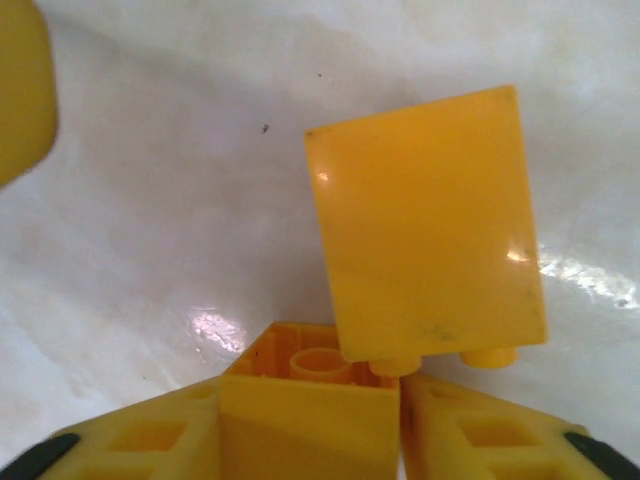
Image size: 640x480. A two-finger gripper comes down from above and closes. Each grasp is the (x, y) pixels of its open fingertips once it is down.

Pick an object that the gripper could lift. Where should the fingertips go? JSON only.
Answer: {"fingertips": [[295, 256], [560, 213]]}

